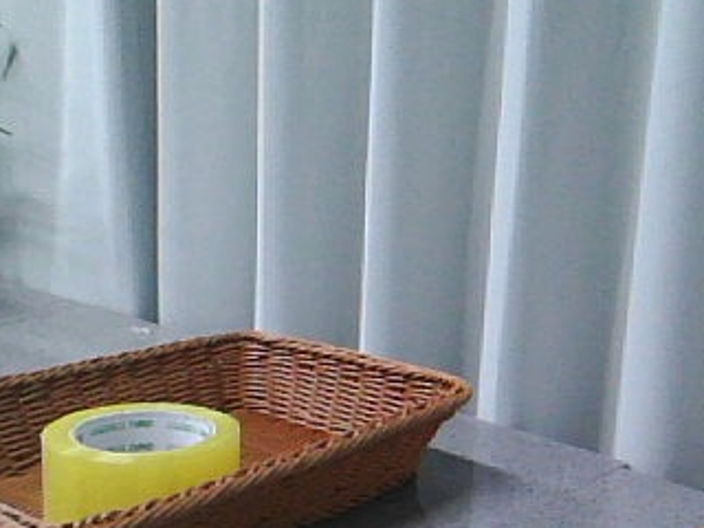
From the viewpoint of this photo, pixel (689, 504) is 70.5cm away.
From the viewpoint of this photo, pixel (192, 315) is 113.3cm away.
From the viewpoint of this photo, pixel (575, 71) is 81.7cm away.
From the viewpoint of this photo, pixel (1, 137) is 131.1cm away.
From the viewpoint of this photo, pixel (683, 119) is 74.8cm away.
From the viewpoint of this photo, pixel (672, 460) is 78.6cm away.
